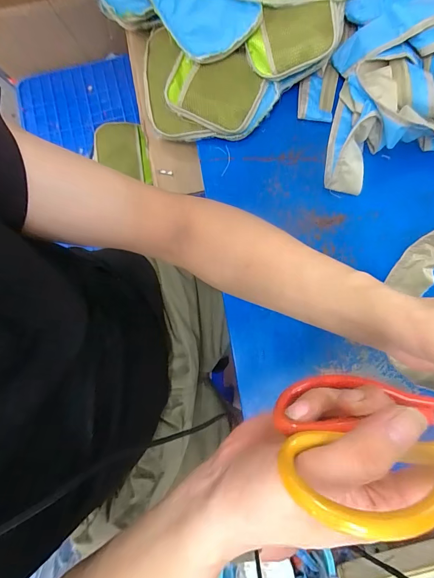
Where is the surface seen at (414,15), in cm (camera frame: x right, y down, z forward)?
(27.8, -38.9, 38.9)

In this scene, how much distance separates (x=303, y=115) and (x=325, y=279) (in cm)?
35.6

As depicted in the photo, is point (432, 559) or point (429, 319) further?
point (432, 559)

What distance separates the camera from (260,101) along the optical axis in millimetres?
480

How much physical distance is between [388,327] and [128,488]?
16.41 inches

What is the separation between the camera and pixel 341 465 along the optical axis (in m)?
0.16

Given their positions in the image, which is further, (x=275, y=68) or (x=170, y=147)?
(x=170, y=147)

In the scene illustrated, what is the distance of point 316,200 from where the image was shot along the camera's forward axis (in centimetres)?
47.2

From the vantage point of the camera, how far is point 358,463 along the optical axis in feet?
0.52

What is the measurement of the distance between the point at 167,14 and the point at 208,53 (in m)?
0.08

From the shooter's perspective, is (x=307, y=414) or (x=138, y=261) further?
(x=138, y=261)

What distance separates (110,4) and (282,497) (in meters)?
0.73

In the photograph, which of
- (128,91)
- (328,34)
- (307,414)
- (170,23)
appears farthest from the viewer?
(128,91)

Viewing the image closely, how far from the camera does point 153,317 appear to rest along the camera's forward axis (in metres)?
0.51

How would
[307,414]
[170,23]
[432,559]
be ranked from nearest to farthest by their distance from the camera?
1. [307,414]
2. [432,559]
3. [170,23]

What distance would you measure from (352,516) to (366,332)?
13.9 cm

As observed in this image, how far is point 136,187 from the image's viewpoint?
0.31 m

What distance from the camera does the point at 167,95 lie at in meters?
0.49

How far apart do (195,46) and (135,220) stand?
0.35 metres

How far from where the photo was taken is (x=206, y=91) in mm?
468

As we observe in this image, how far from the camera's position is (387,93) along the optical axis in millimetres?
395

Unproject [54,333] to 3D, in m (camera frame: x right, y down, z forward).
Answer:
(-0.121, 0.031, 0.272)

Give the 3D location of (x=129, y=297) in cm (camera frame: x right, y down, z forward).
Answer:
(-12.5, 0.8, 50.7)
